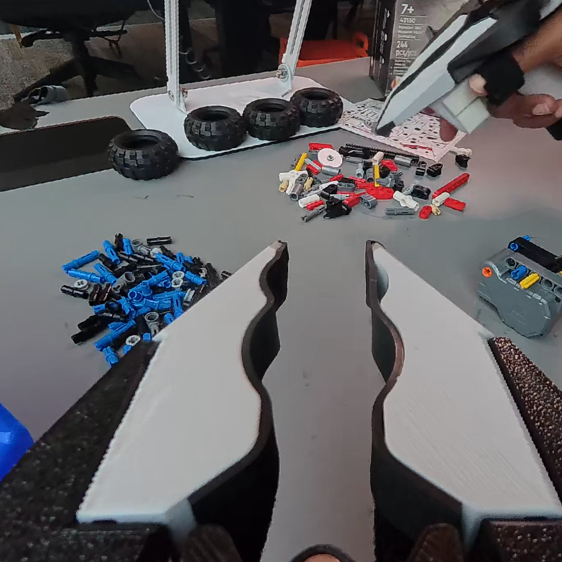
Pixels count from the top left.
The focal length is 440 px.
[request] So how far away from us is the spot at column 385, row 26 in this picture, in inches?
[reply] 20.4
[request] So how far away from us is the spot at column 89, row 367 in this picture, in inches?
[reply] 9.8
[request] So how far away from us is the spot at column 542, row 84 in this picture, in inches?
[reply] 12.0
